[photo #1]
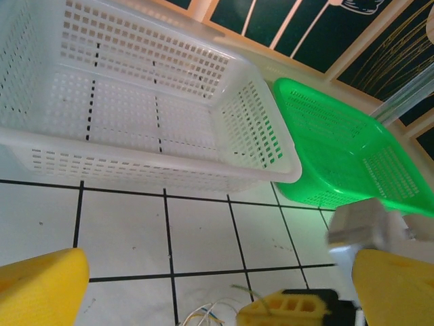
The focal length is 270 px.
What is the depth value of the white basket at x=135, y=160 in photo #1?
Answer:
23.0 cm
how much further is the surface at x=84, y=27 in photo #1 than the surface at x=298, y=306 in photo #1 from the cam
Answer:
19.5 cm
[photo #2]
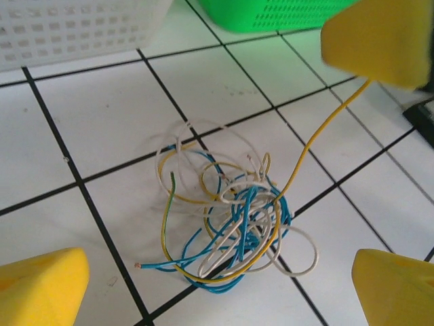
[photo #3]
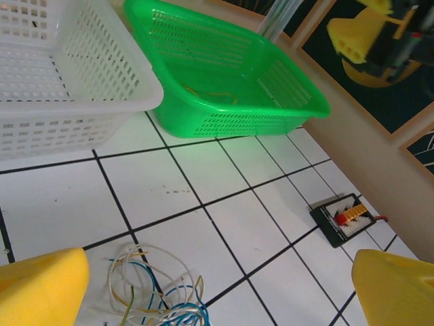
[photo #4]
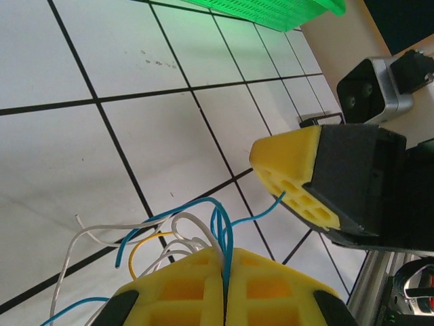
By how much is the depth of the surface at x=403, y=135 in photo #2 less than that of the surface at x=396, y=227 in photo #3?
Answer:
26.1 cm
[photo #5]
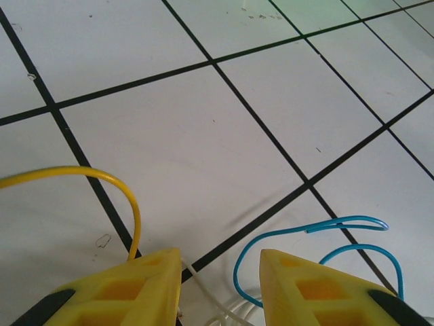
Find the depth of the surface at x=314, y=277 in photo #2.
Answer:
20.3 cm
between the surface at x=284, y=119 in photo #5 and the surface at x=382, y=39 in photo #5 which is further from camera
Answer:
the surface at x=382, y=39 in photo #5
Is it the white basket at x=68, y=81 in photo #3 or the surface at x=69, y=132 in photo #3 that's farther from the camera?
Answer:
the white basket at x=68, y=81 in photo #3
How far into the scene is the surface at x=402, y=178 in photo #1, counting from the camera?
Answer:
59.2 cm
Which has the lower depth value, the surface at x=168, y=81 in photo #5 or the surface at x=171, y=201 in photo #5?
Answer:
the surface at x=171, y=201 in photo #5
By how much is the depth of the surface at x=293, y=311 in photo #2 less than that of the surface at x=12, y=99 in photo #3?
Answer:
11.8 cm
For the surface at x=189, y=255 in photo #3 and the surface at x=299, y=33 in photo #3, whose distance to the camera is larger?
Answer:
the surface at x=299, y=33 in photo #3
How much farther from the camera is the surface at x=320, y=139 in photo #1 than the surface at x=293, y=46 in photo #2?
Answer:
28.2 cm
